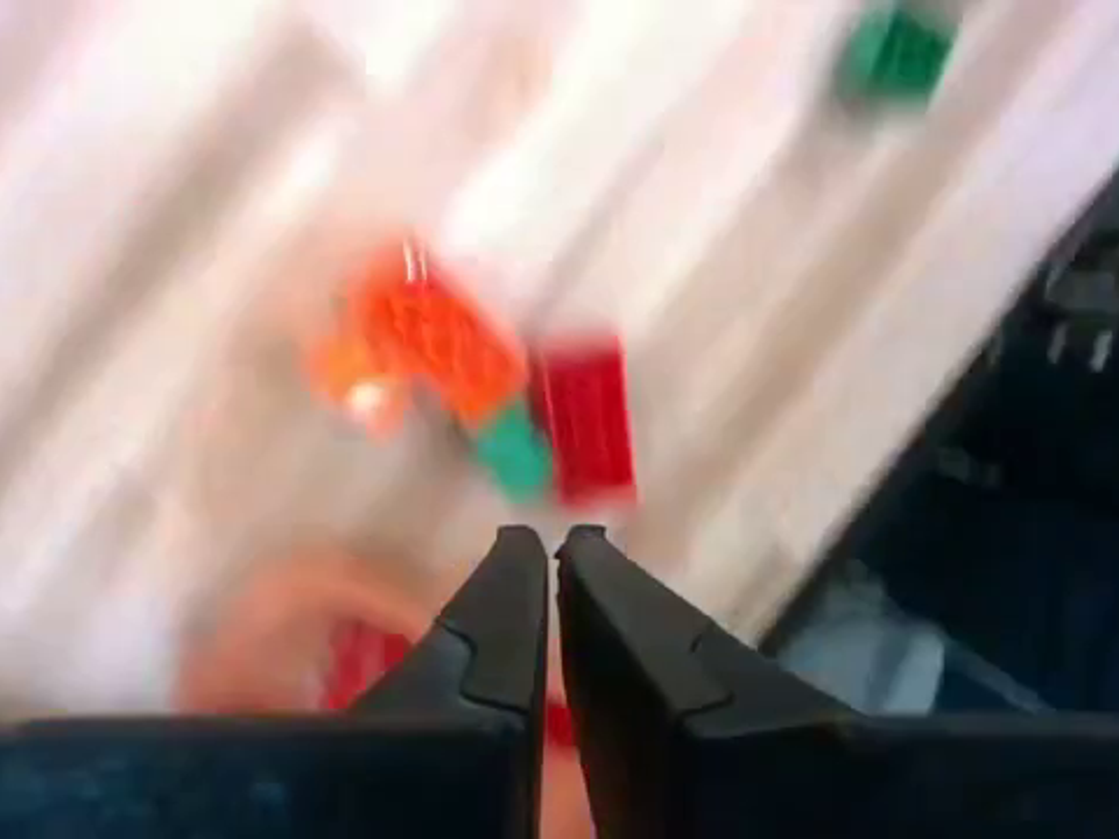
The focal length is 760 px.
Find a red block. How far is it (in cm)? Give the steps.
Location: (579, 395)
Edges: (574, 347), (589, 502)
Apparent size = sqrt((589 - 574)**2 + (502 - 347)**2) = 156 px
Real size ~ 6.1 cm
Depth = focal length * real size / apparent size = 760 * 6.1 / 156 = 29.7 cm
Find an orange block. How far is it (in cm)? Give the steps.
Location: (423, 327)
Edges: (368, 270), (502, 404)
Apparent size = sqrt((502 - 368)**2 + (404 - 270)**2) = 190 px
Real size ~ 7.0 cm
Depth = focal length * real size / apparent size = 760 * 7.0 / 190 = 28.0 cm
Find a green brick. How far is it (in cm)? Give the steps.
Location: (511, 446)
Edges: (495, 419), (540, 498)
Apparent size = sqrt((540 - 495)**2 + (498 - 419)**2) = 91 px
Real size ~ 3.4 cm
Depth = focal length * real size / apparent size = 760 * 3.4 / 91 = 28.4 cm
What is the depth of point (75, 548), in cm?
27.8
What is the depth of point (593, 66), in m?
0.281
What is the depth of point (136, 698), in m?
0.296
